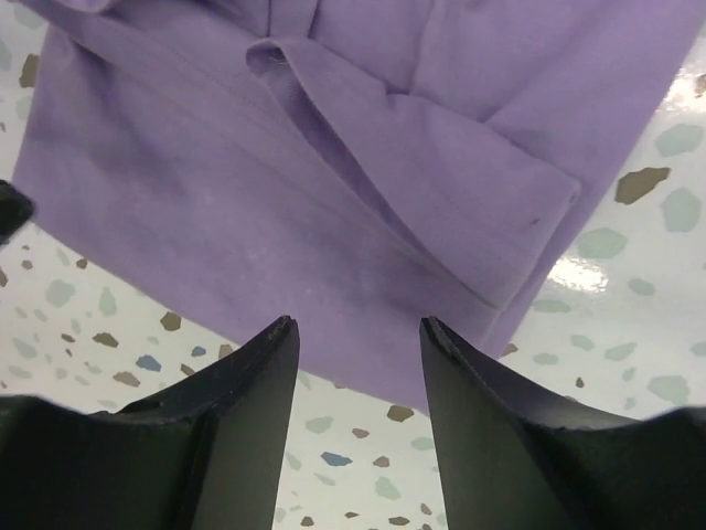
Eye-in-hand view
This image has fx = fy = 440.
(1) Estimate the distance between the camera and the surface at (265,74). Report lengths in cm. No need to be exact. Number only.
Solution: 15
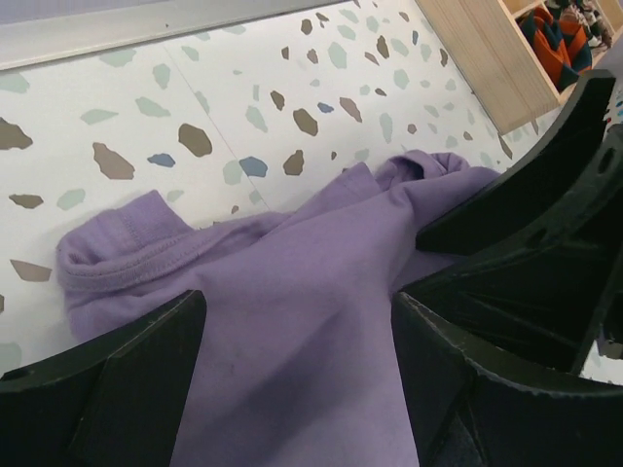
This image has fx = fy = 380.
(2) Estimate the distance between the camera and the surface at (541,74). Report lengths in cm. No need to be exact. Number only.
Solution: 30
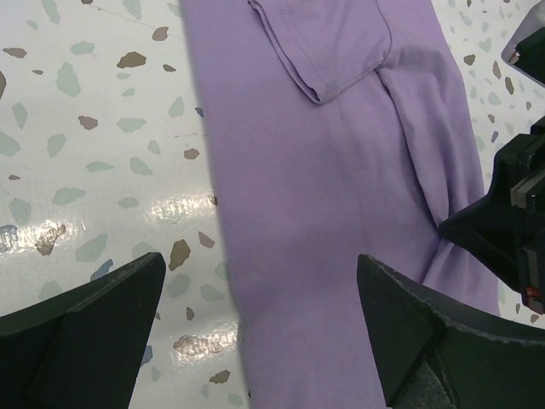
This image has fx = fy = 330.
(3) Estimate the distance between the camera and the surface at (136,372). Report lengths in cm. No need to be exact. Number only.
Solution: 12
